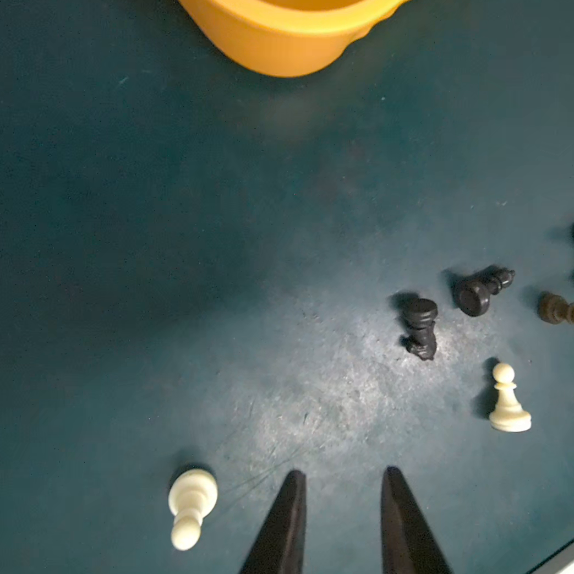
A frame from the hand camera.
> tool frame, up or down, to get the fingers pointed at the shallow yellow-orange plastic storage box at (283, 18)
Up.
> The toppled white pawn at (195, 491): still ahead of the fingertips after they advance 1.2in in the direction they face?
Yes.
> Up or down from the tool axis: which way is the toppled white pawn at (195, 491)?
Down.
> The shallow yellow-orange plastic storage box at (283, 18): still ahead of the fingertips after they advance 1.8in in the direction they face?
Yes.
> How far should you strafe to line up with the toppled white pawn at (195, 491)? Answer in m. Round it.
Left 0.07m.
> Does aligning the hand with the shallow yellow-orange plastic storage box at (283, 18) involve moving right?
No.
